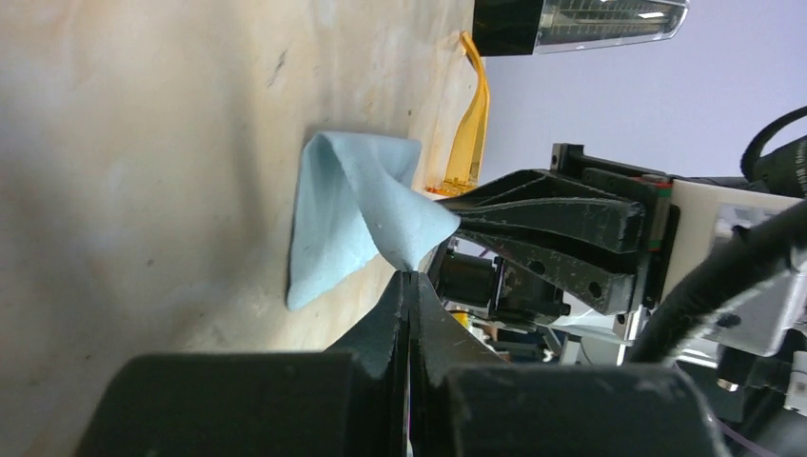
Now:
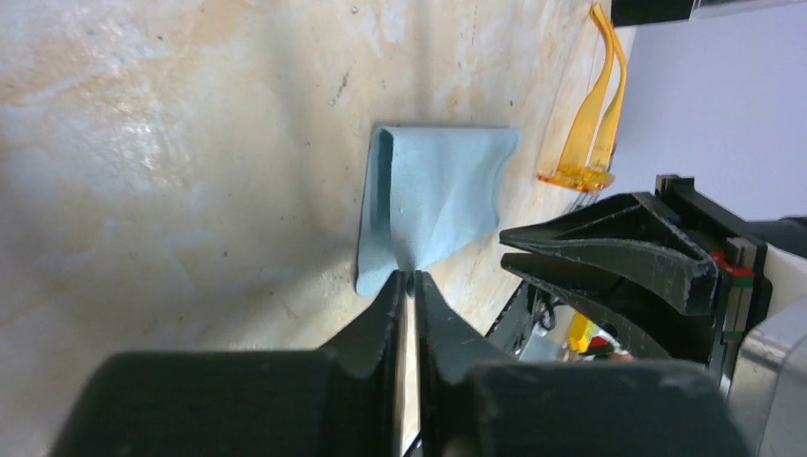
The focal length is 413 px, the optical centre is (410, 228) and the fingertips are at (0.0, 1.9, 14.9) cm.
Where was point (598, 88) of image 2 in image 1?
[475, 105]
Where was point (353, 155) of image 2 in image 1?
[287, 147]
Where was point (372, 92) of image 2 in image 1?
[306, 78]
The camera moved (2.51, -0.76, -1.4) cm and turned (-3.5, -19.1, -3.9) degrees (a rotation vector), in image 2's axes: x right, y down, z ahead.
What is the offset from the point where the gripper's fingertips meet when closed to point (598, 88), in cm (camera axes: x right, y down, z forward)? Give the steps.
Match in image 1: (475, 105)
Lens distortion: small
Corrected for the turn = (475, 105) rotated by (3.5, 19.1, 3.9) degrees = (644, 70)
Parallax in x = 644 − 598 = 46 px
Pixels from centre = 644 − 410 = 234 px
Depth = (focal length × move right − pixels from centre × move ahead) ÷ parallax = (413 × 2.51 − 234 × (-1.4)) ÷ 46 = (1036.63 − (-327.6)) ÷ 46 = 1364.23 ÷ 46 = 29.7 cm
Right of the camera ≈ 13.7 cm
Down from the camera ≈ -10.2 cm
Offset = (right, down, depth) − fingertips = (13.7, -10.2, 29.7) − (0.0, 1.9, 14.9) = (13.7, -12.1, 14.8) cm
Would the fingertips close on that exact spot? no
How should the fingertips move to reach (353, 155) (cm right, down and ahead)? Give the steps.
Match in image 1: (287, 147)
Lens distortion: small
Corrected for the turn = (287, 147) rotated by (3.5, 19.1, 3.9) degrees = (434, 121)
Parallax in x = 434 − 353 = 81 px
Pixels from centre = 434 − 410 = 24 px
Depth = (focal length × move right − pixels from centre × move ahead) ÷ parallax = (413 × 2.51 − 24 × (-1.4)) ÷ 81 = (1036.63 − (-33.6)) ÷ 81 = 1070.23 ÷ 81 = 13.2 cm
Right of the camera = (x − centre x) × depth ÷ focal length = (353 − 410) × 13.2 ÷ 413 = -1.8 cm
Down from the camera = (y − centre y) × depth ÷ focal length = (155 − 228) × 13.2 ÷ 413 = -2.3 cm
Offset = (right, down, depth) − fingertips = (-1.8, -2.3, 13.2) − (0.0, 1.9, 14.9) = (-1.8, -4.2, -1.7) cm
Would the fingertips close on that exact spot? no
